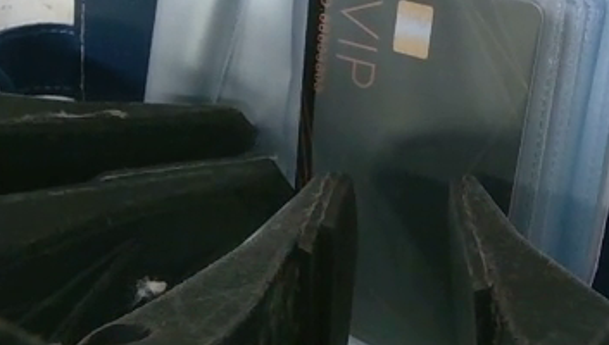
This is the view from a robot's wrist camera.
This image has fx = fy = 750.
**In this picture, how far from the camera is the VIP card at (433, 94)?
[1] 0.160 m [2] 0.074 m**
[1]

**How far does point (447, 114) lie from the point of view of this shot?
[1] 0.098 m [2] 0.160 m**
[2]

**What depth does the camera see point (287, 4) at?
[1] 0.085 m [2] 0.041 m [3] 0.178 m [4] 0.373 m**
[3]

**What's the camera's distance to point (264, 126)?
[1] 0.191 m [2] 0.390 m**
[1]

